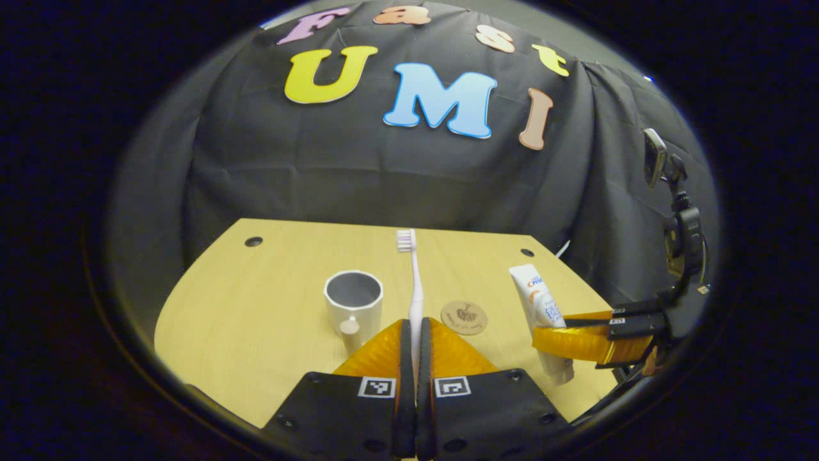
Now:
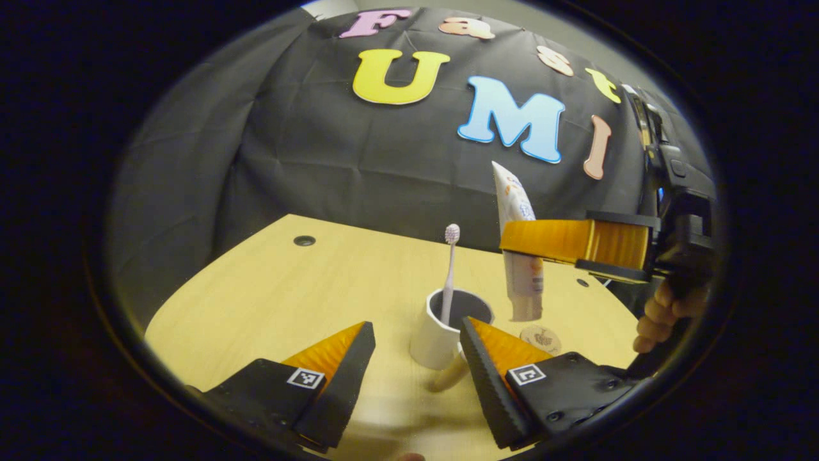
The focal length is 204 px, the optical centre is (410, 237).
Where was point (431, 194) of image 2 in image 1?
[363, 183]
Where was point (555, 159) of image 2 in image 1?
[485, 134]
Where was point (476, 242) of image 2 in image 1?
[413, 222]
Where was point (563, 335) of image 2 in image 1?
[491, 309]
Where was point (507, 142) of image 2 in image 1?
[432, 123]
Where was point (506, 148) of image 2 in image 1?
[432, 129]
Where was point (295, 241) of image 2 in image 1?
[246, 243]
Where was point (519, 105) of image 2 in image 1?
[446, 86]
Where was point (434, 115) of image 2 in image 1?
[362, 107]
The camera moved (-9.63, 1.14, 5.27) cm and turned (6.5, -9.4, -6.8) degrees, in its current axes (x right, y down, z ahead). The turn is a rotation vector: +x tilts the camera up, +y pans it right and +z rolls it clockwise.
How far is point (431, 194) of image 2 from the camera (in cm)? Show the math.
Match in image 1: (363, 183)
Lens distortion: too large to triangulate
Estimated depth ≈ 64.9 cm
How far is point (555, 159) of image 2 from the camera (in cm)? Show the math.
Match in image 1: (485, 134)
Lens distortion: too large to triangulate
Estimated depth ≈ 55.9 cm
